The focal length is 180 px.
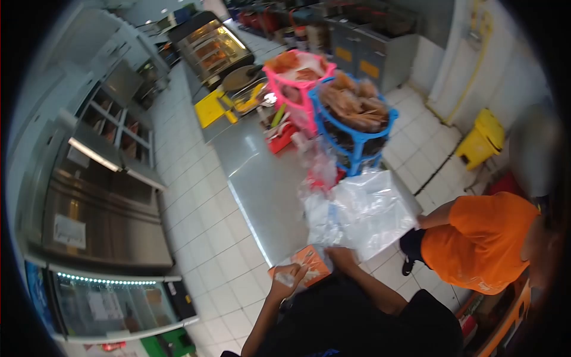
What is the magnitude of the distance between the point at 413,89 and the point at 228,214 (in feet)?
9.157

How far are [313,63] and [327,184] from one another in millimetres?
509

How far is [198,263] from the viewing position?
1595 millimetres

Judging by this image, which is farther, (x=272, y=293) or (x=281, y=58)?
(x=281, y=58)

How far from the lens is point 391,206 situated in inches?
25.17

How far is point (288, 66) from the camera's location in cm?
64.2

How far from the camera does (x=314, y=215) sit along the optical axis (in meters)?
0.718

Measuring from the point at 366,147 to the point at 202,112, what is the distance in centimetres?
114.8

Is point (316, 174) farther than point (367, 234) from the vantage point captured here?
Yes

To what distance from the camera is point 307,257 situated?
497 millimetres

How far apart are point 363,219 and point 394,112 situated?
1.368ft

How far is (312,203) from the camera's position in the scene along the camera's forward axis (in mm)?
732

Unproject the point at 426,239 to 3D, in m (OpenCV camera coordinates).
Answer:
(0.721, 0.294, 0.691)

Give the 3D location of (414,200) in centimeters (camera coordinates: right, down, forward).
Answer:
(55.2, 7.6, 63.8)

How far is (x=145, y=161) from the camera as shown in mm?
2150

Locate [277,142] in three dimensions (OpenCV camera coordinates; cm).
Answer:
(-4.1, -19.6, 87.7)

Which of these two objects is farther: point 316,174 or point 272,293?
point 316,174

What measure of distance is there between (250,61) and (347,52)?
1.232 metres

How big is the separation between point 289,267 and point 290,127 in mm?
632

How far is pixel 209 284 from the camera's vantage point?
1.483 m

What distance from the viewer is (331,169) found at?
74.8 cm
